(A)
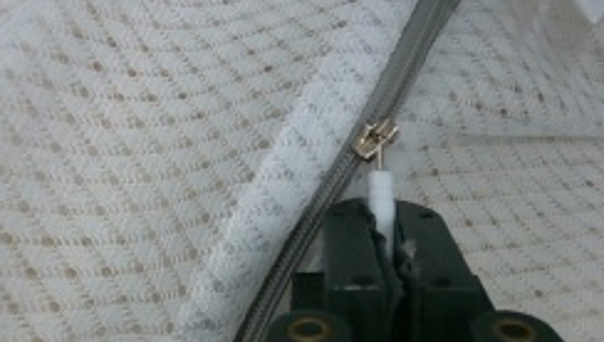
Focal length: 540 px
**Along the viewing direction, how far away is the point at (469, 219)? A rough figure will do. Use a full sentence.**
The distance from the camera to the point at (469, 219) comes out to 16cm.

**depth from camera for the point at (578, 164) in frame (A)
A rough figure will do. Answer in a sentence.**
The camera is separated from the point at (578, 164) in frame (A) by 18cm.

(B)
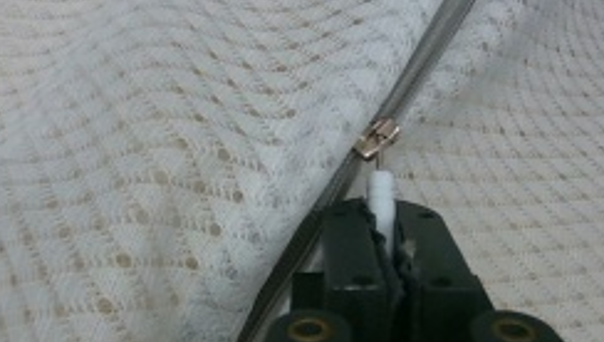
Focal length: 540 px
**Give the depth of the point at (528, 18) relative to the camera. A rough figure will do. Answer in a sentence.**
Looking through the camera, the point at (528, 18) is about 18cm away.

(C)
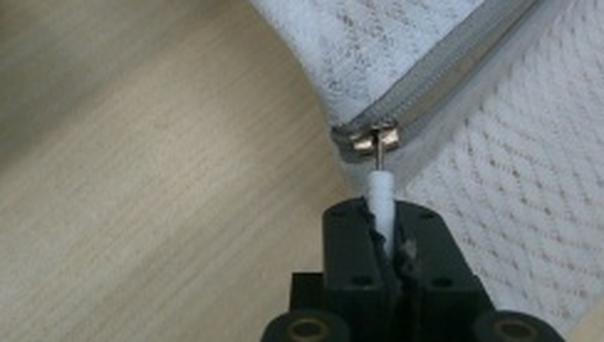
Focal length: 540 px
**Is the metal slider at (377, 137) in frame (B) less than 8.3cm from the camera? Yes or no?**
No

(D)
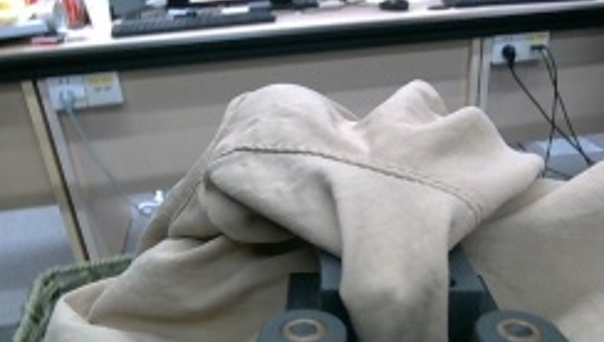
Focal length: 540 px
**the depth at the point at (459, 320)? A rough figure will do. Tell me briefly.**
The point at (459, 320) lies at roughly 8cm from the camera.

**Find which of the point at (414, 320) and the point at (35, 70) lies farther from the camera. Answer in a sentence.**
Between the point at (414, 320) and the point at (35, 70), the one lying at greater depth is the point at (35, 70).

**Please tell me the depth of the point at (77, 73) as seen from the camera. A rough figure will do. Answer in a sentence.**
The range from the camera to the point at (77, 73) is 101cm.

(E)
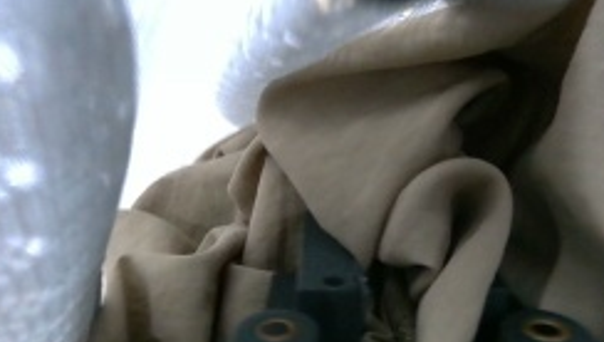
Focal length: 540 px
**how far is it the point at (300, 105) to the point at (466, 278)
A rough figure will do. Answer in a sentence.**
The point at (300, 105) and the point at (466, 278) sit about 4cm from each other.

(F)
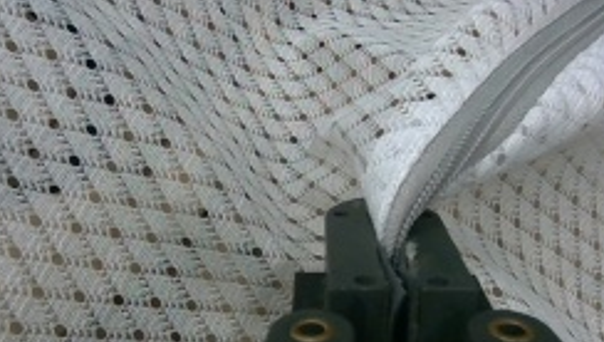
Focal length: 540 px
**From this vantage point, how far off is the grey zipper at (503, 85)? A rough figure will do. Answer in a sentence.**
In camera coordinates, the grey zipper at (503, 85) has a depth of 11cm.

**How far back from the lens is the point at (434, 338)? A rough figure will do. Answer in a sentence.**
The photo places the point at (434, 338) at a depth of 8cm.

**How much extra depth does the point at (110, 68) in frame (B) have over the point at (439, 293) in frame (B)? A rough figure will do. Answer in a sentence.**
The camera's distance to the point at (110, 68) in frame (B) is greater than its distance to the point at (439, 293) in frame (B) by 7cm.

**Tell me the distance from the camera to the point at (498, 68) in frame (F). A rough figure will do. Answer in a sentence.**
Relative to the camera, the point at (498, 68) in frame (F) sits at a depth of 12cm.

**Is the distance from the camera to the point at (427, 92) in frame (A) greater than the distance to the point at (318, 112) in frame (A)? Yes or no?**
Yes

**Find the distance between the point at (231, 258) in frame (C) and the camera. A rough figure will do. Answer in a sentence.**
Measured from the camera, the point at (231, 258) in frame (C) is 12cm away.

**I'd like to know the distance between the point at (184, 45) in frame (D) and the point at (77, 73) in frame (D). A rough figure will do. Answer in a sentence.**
Measured point to point, the point at (184, 45) in frame (D) and the point at (77, 73) in frame (D) are 20cm apart.

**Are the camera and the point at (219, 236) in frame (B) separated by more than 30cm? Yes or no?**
No

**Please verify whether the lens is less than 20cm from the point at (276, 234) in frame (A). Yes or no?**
Yes

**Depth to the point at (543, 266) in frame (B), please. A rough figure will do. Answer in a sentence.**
The point at (543, 266) in frame (B) is at a depth of 15cm.

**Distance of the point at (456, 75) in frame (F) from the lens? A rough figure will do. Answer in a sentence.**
The distance between the lens and the point at (456, 75) in frame (F) is 11cm.

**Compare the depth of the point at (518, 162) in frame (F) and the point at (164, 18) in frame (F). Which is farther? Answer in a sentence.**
From the camera's viewpoint, the farther of the point at (518, 162) in frame (F) and the point at (164, 18) in frame (F) is the point at (164, 18) in frame (F).

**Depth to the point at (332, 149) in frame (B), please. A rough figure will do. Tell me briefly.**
The point at (332, 149) in frame (B) sits 12cm from the camera.

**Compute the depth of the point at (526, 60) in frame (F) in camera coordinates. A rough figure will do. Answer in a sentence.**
The scene depth at the point at (526, 60) in frame (F) is 12cm.

